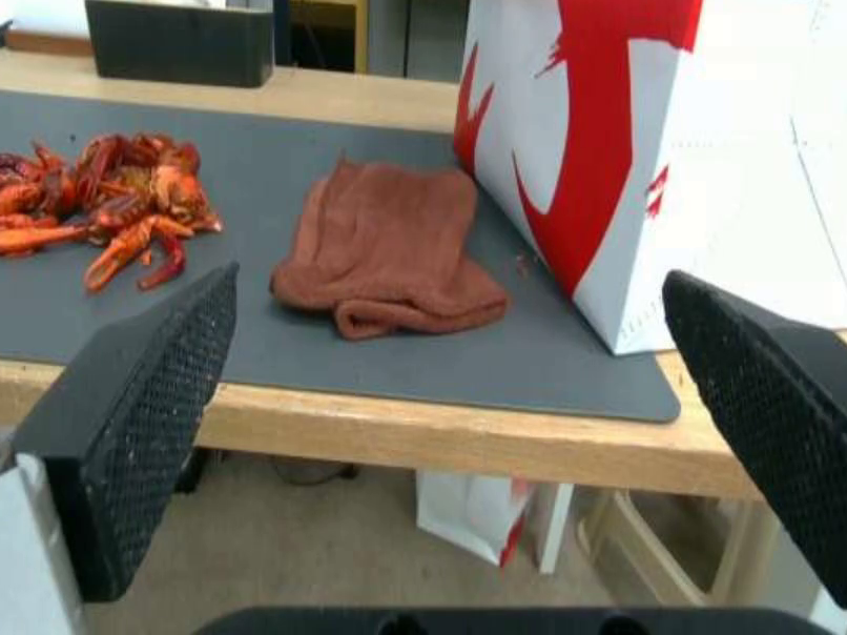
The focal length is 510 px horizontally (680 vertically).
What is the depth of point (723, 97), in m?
0.258
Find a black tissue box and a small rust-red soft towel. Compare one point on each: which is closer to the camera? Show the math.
Black tissue box: pixel (142, 42), depth ≈ 70.1 cm
Small rust-red soft towel: pixel (377, 258), depth ≈ 32.6 cm
Depths: 32.6 < 70.1
Closer to the camera: small rust-red soft towel
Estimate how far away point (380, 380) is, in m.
0.272
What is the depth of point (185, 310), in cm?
9.7
